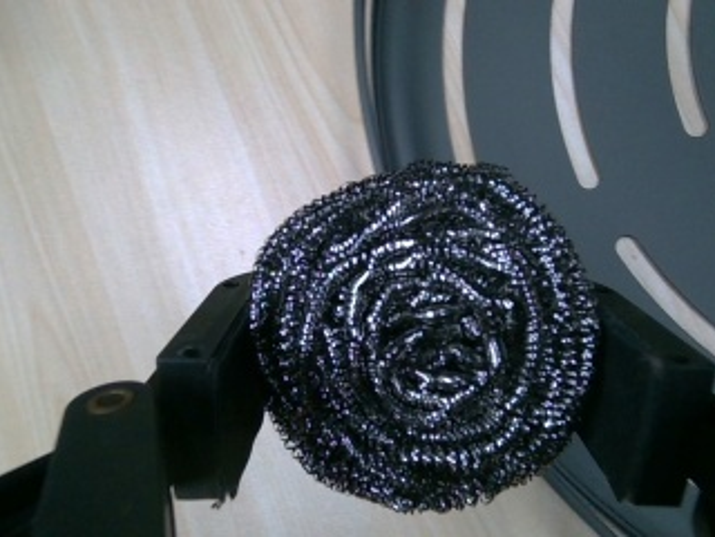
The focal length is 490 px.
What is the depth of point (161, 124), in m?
0.21
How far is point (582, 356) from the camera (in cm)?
6.4
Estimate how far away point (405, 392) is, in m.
0.06
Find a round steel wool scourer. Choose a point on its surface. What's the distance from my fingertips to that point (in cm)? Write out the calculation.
Where the fingertips would meet: pixel (399, 296), depth ≈ 11.2 cm
Round steel wool scourer: pixel (425, 321), depth ≈ 6.0 cm
Ahead = object depth − fingertip depth = 6.0 − 11.2 = -5.2 cm
Right of the fingertips ≈ -0.1 cm
Down from the fingertips ≈ 0.0 cm
Straight-line distance = √(ahead² + right² + down²) = √((-5.2)² + (-0.1)² + 0.0²) = 5.2 cm
